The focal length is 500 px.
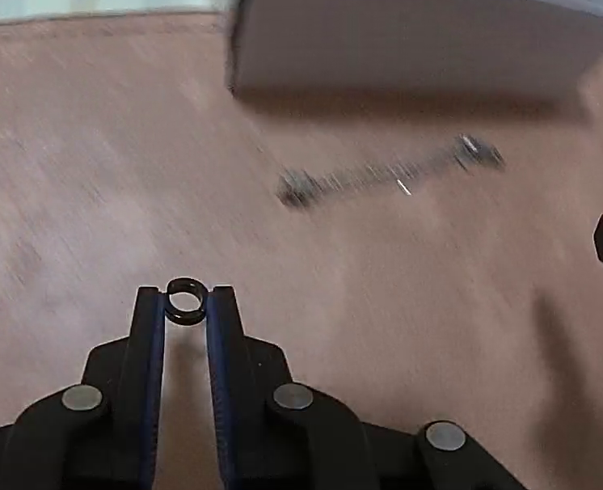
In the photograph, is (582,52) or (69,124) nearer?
(69,124)

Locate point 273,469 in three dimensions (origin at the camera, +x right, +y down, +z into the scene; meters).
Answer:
(-0.003, 0.036, 0.074)

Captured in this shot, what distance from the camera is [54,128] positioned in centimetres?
16.8

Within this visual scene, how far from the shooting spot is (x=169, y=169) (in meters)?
0.17

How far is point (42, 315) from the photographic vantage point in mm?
150

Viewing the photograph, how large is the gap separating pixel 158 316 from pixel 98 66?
0.406 ft

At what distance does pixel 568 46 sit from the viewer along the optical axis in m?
0.18

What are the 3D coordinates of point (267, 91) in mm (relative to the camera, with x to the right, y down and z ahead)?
(-13, -62, 194)

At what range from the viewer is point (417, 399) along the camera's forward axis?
6.89 inches

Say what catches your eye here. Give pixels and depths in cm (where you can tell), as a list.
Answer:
- blurred silver chain [391,175]
- open white cardboard box [412,42]: 17.3 cm

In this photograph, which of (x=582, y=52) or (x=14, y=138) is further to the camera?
(x=582, y=52)

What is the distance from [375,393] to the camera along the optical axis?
0.564 feet

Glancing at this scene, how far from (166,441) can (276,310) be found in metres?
0.06

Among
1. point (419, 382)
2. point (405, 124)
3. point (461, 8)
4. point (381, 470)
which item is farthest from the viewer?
point (405, 124)

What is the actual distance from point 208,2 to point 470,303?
0.562 feet

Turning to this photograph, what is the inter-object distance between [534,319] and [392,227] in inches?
3.06

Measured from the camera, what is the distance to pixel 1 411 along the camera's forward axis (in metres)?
0.14

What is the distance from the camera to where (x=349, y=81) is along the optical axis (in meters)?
0.20
